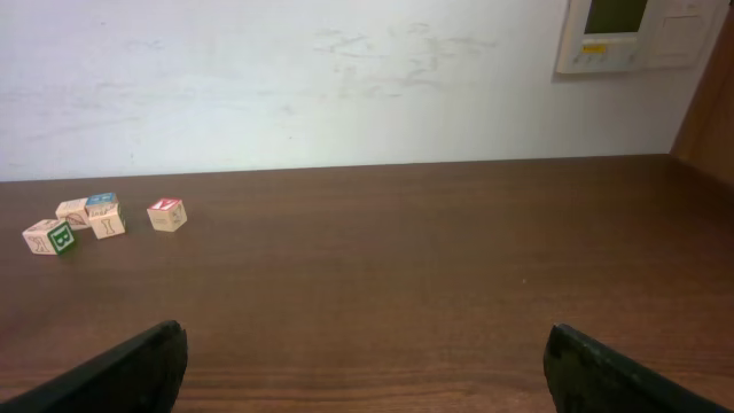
sensor-to-pale block near (166, 212) distance ... 18.1 inches
left/right shift for the pale block near (166, 212) ... 9.7 inches to the left
